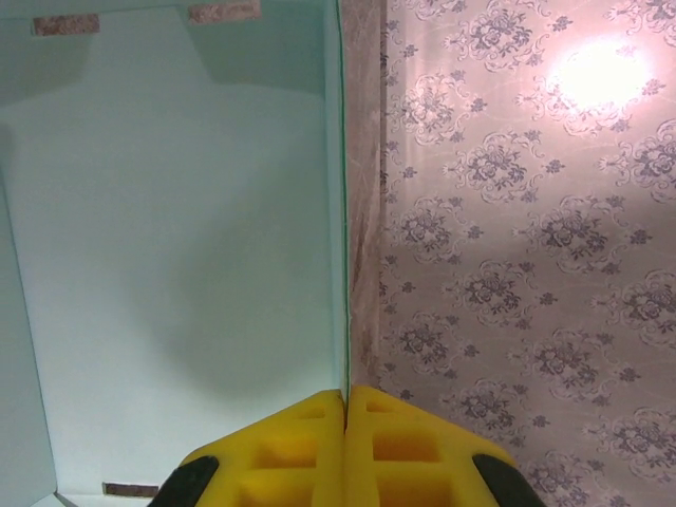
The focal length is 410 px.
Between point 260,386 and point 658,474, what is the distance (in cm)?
38.6

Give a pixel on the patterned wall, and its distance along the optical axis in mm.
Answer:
(528, 264), 369 mm

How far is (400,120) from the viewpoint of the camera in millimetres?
406

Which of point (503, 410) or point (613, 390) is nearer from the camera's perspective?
point (613, 390)

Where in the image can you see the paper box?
[180, 232]

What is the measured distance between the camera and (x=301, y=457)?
73mm

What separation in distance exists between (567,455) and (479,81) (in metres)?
0.346

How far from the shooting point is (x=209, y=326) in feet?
0.379

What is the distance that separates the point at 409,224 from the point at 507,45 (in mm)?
180

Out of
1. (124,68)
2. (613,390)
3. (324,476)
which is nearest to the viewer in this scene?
(324,476)

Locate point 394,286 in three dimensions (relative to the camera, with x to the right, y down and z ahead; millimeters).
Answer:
(57, 34, 430)

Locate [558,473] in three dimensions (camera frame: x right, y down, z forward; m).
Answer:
(0.199, 0.200, 0.371)

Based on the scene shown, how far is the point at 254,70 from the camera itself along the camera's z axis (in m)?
0.112

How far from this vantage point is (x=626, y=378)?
340 mm

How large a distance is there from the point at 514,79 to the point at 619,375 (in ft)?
0.877

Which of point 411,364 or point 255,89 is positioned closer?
point 255,89

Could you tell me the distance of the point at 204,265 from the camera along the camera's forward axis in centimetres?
11.4

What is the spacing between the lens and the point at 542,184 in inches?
14.03

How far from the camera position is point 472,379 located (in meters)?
0.402
